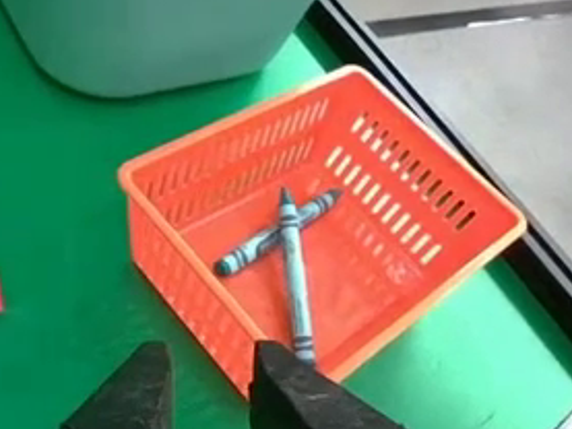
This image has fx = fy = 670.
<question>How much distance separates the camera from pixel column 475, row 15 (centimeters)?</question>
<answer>238.2 cm from the camera.</answer>
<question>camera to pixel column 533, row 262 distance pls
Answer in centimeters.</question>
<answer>37.6 cm or so.</answer>
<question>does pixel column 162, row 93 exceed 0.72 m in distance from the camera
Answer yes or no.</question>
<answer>No.</answer>
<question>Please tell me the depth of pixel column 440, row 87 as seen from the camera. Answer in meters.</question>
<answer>Roughly 2.062 m.</answer>
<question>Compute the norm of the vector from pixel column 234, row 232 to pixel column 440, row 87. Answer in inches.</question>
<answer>Roughly 72.1 in.</answer>
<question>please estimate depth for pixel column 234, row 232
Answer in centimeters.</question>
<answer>Roughly 32.4 cm.</answer>
